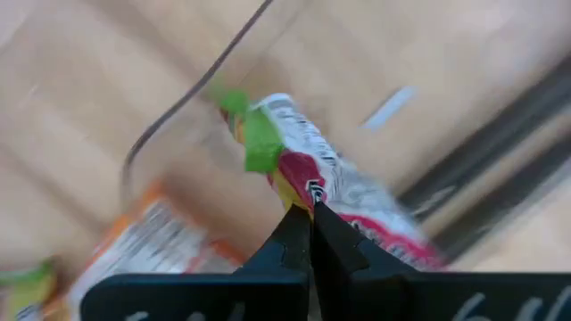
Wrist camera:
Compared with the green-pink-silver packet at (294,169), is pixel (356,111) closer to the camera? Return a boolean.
false
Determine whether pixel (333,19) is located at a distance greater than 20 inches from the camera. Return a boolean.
false
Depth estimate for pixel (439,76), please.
Pixel (439,76) sits about 0.219 meters away.
